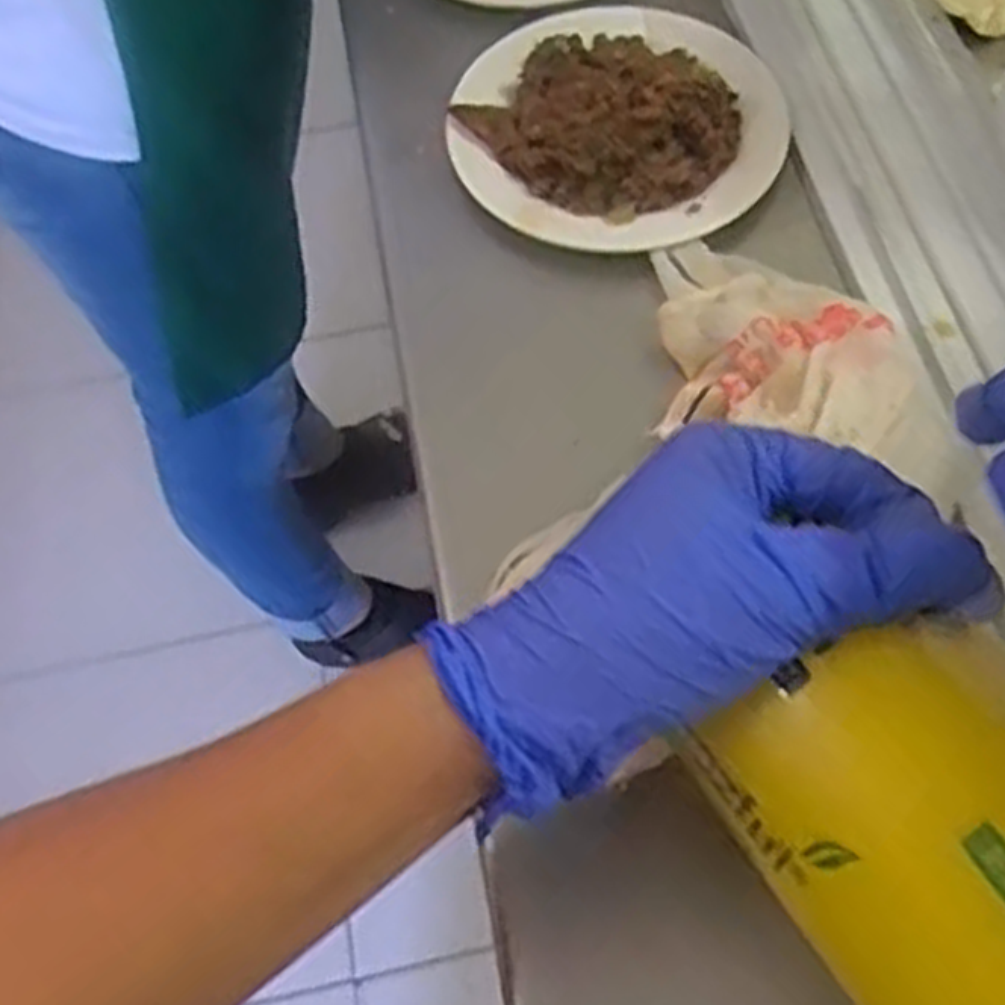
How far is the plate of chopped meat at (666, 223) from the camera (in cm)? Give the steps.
Opposite edges: (445, 129), (791, 129)
Actual size ≈ 15.4 cm
Size in pixels = 791 - 445 = 346 px
Focal length ≈ 1220 px
Distance = focal length * actual size / size in pixels = 1220 * 15.4 / 346 = 54.3 cm
